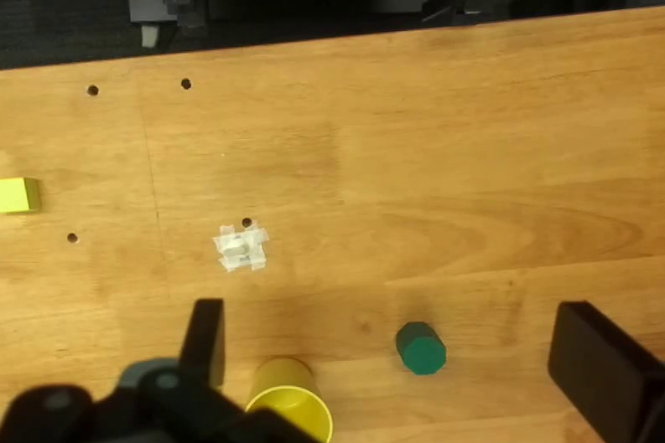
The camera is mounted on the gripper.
Q: Starting at the short green block at (421,353) in the picture, which direction, left or right, leads horizontally to the small yellow block at (11,195)?
Options: right | left
A: left
Q: An instruction says 'move ___ from the short green block at (421,353) to reach the small yellow block at (11,195)' in the camera's view. Which word would make it wrong, left or right?
Options: right | left
A: right
